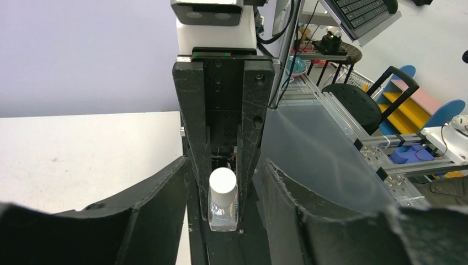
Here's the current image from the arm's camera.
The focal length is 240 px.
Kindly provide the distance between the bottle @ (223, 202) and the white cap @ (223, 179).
1.7 centimeters.
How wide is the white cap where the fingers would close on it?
1.4 centimeters.
